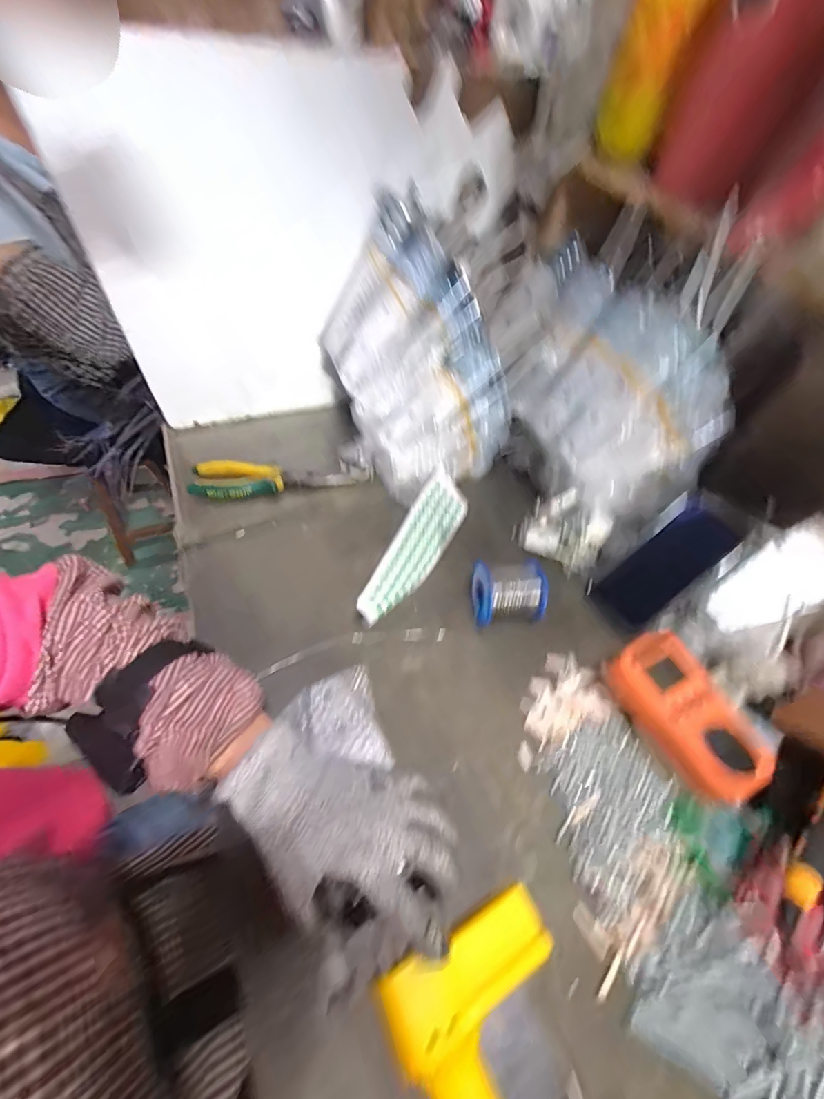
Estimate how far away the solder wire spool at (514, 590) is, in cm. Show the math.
Opposite edges: (470, 594), (549, 594)
True size across the view ≈ 8.6 cm
Apparent size = 549 - 470 = 79 px
Focal length ≈ 420 px
Distance = focal length × true size / apparent size = 420 × 8.6 / 79 = 45.7 cm
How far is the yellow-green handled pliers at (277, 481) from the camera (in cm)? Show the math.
Opposite edges: (190, 481), (368, 480)
True size across the view ≈ 22.7 cm
Apparent size = √((368 - 190)² + (481 - 480)²) = 178 px
Distance = focal length × true size / apparent size = 420 × 22.7 / 178 = 53.6 cm
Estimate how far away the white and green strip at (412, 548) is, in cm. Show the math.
Opposite edges: (454, 482), (366, 626)
True size across the view ≈ 19.4 cm
Apparent size = √((454 - 366)² + (626 - 482)²) = 169 px
Distance = focal length × true size / apparent size = 420 × 19.4 / 169 = 48.2 cm
